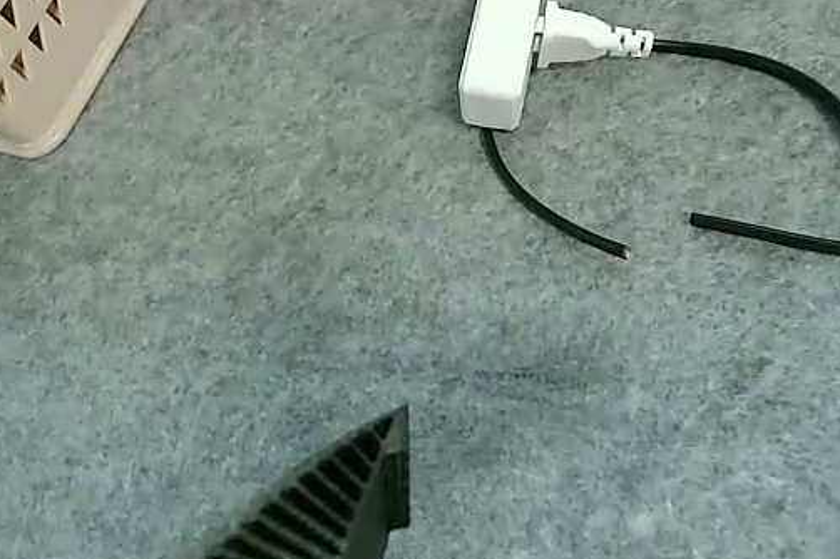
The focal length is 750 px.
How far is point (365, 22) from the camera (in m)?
0.319
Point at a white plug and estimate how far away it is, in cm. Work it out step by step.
Pixel: (578, 37)
Endpoints: (542, 34), (652, 39)
Apparent span = √((652 - 542)² + (39 - 34)²) = 110 px
Actual span ≈ 3.8 cm
Depth = focal length · actual span / apparent span = 750 · 3.8 / 110 = 25.9 cm
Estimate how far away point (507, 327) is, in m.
0.238
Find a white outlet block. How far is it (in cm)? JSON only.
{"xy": [497, 41], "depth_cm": 24.4}
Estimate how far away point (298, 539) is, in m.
0.098
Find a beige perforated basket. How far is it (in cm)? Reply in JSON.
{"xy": [9, 15], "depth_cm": 32.5}
